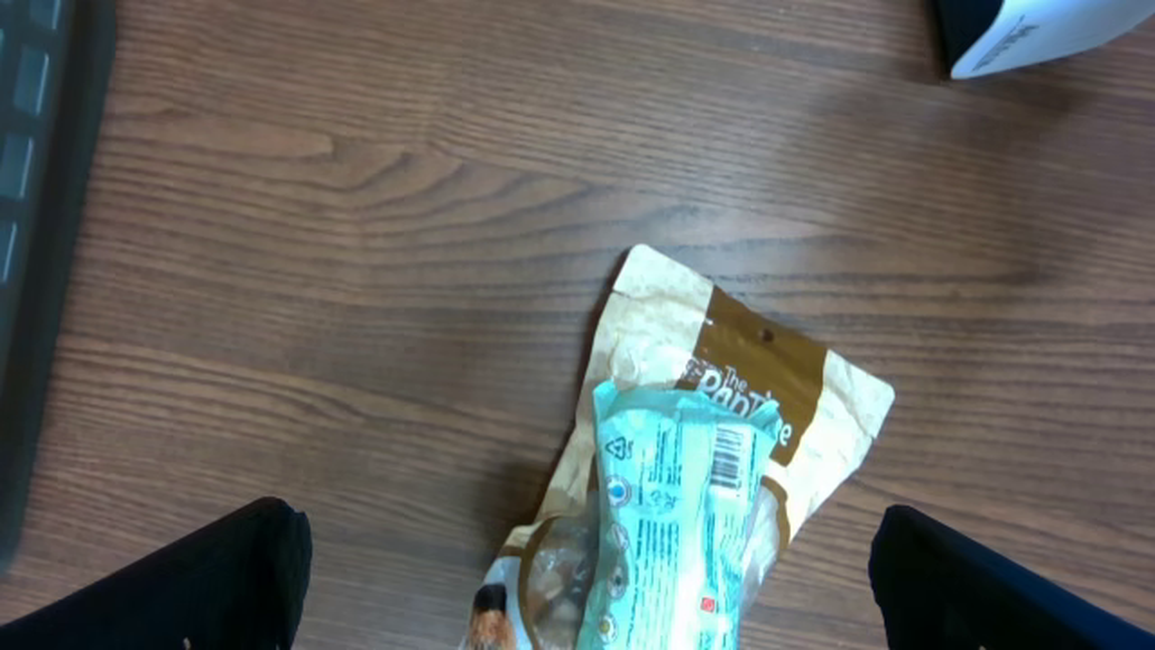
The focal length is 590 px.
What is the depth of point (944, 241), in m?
0.30
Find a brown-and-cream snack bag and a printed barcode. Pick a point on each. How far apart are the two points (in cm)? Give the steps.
Brown-and-cream snack bag: at (679, 340), depth: about 26.2 cm
Printed barcode: at (731, 441), depth: about 24.4 cm
Difference across the image: about 4.6 cm
Depth difference = 26.2 - 24.4 = 1.8 cm
Distance = sqrt(difference across the image^2 + depth difference^2) = sqrt(4.6^2 + 1.8^2) = 4.9 cm
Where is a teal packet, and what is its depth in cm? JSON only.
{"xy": [683, 452], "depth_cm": 24.3}
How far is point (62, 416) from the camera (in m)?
0.30
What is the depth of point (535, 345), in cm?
29.7
